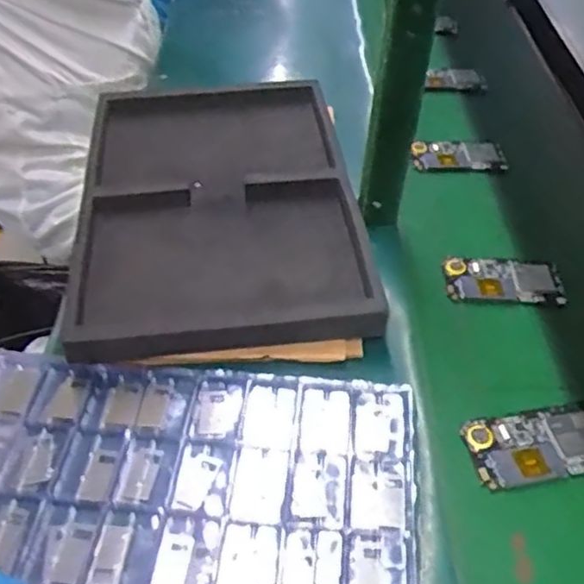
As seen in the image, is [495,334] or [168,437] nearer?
[168,437]

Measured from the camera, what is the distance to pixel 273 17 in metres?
1.256

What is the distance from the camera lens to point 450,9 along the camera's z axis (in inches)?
46.90

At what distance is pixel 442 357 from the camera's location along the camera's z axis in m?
0.641

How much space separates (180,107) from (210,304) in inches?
14.45

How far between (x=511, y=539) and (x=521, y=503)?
3.3 cm

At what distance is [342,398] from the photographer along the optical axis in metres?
0.590

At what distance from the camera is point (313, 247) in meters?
0.692

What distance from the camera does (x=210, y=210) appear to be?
73.7 cm

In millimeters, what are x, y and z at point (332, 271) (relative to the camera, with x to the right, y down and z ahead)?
(42, -22, 685)

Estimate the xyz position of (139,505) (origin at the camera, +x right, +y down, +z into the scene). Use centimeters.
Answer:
(-12.0, 16.7, 52.2)

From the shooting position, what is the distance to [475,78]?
99.9 centimetres

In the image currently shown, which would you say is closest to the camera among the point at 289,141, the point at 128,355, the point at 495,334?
the point at 128,355

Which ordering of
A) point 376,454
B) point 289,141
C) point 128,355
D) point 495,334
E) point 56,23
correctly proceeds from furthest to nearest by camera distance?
point 56,23 > point 289,141 > point 495,334 > point 128,355 > point 376,454

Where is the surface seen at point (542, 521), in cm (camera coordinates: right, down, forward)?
(19.9, 18.3, 52.9)

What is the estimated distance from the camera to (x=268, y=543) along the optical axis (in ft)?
1.641

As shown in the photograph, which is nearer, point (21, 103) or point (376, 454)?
point (376, 454)

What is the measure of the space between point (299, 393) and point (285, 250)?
16.8cm

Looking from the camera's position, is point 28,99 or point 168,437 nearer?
point 168,437

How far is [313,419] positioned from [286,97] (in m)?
0.491

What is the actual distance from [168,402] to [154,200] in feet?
0.826

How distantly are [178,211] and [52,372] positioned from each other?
230mm

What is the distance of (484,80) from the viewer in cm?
100.0
